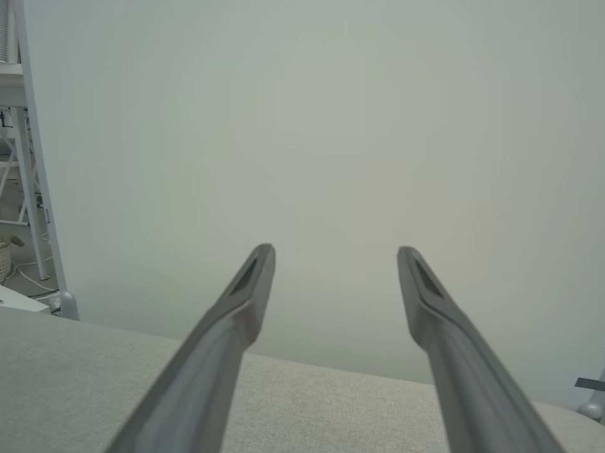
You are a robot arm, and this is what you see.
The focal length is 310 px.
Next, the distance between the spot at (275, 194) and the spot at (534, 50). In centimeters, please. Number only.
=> 45.3
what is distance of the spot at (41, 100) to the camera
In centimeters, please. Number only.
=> 67.6
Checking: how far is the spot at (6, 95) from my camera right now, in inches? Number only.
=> 35.9
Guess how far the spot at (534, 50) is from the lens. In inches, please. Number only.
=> 15.9
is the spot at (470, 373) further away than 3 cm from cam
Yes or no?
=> yes
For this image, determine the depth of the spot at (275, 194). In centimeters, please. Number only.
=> 57.3
